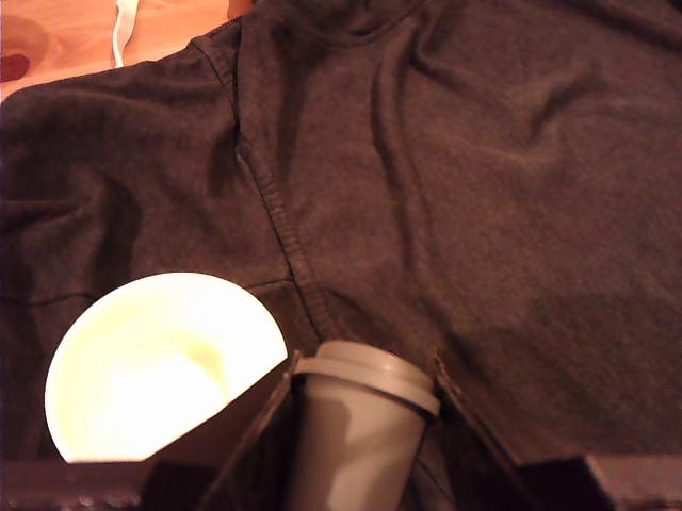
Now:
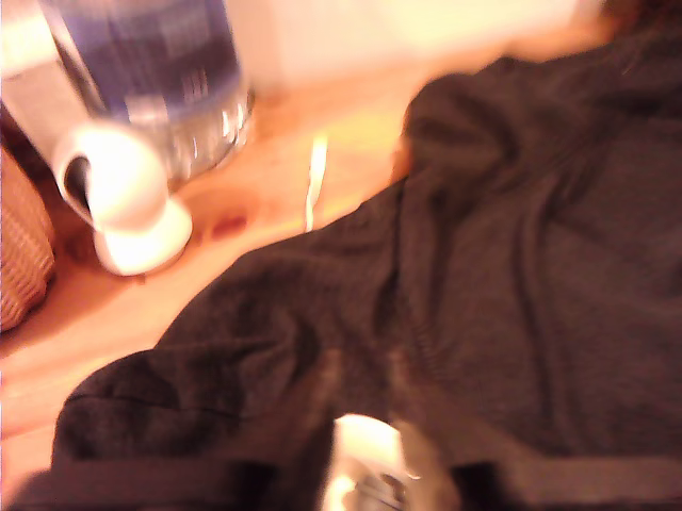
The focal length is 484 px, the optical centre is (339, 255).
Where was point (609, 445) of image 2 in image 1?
[470, 294]
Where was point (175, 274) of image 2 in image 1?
out of view
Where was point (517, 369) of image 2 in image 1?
[378, 226]
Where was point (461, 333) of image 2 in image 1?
[317, 191]
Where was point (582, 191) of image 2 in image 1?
[443, 37]
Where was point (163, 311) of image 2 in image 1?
out of view
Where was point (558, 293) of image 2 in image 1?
[420, 144]
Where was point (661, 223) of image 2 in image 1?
[519, 71]
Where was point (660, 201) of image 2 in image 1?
[518, 50]
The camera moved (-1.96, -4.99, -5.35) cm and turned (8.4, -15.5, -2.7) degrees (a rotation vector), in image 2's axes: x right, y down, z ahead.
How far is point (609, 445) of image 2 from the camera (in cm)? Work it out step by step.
Match in image 1: (470, 294)
Lens distortion: small
Corrected for the turn = (470, 294) rotated by (-8.4, 15.5, 2.7) degrees = (628, 387)
Disparity in y = 387 − 445 = -58 px
Pixels from centre = 387 − 255 = 132 px
Depth = (focal length × move down − pixels from centre × move ahead) ÷ disparity = (484 × (-4.99) − 132 × (-5.35)) ÷ (-58) = (-2415.16 − (-706.2)) ÷ (-58) = -1708.96 ÷ (-58) = 29.5 cm
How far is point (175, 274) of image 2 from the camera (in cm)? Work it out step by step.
Match in image 1: out of view, so can't triangulate
Estimated depth ≈ 36.7 cm
